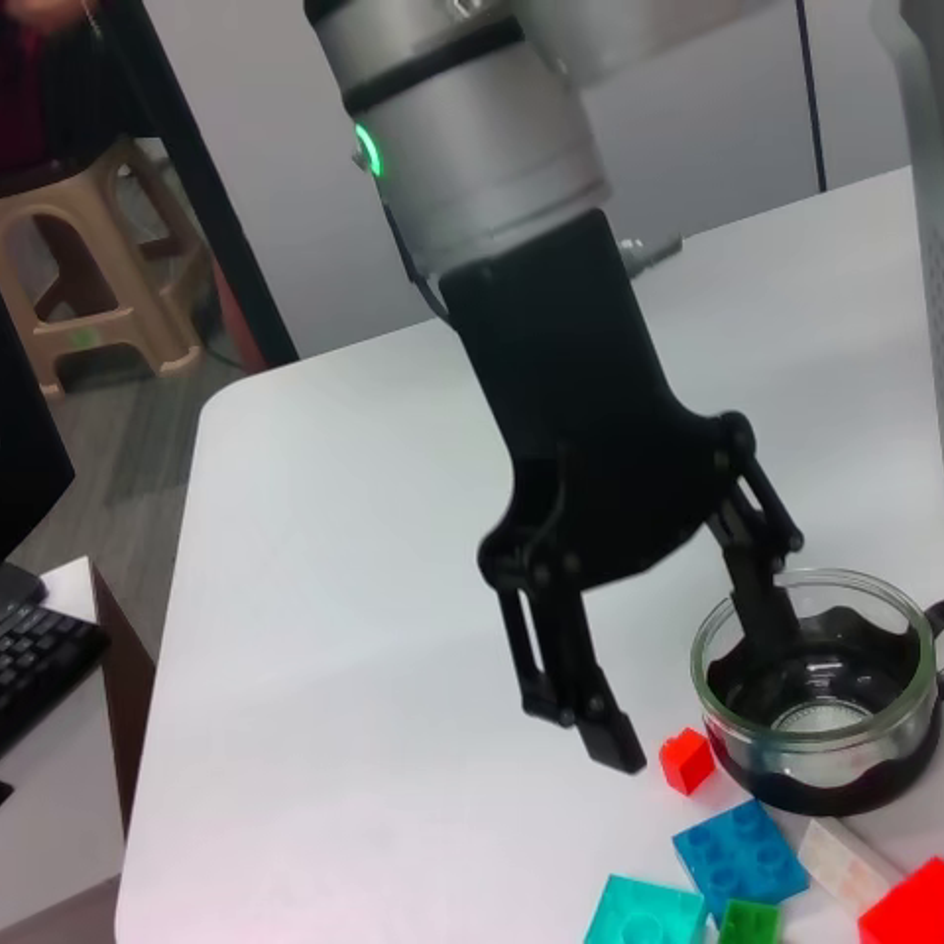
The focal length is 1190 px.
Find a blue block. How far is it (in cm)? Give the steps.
Position in the image: (736, 856)
Edges: (697, 884), (784, 841)
Size in the image = sqrt((784 - 697)**2 + (884 - 841)**2) = 97 px
Actual size ~ 3.0 cm
Depth = focal length * actual size / size in the image = 1190 * 3.0 / 97 = 36.8 cm
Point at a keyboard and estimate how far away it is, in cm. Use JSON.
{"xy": [20, 663], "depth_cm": 86.5}
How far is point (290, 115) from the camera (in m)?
0.791
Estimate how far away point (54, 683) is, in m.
0.854
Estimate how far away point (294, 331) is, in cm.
89.1
